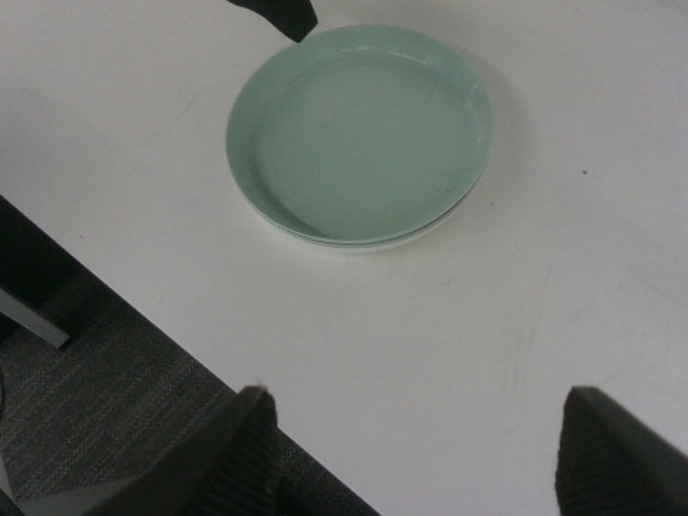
At which pixel can you see the green bowl, and how far away, in inches? (360, 136), 18 inches
What's the length of the vector from the surface at (409, 187) to the surface at (248, 39)? about 8 inches
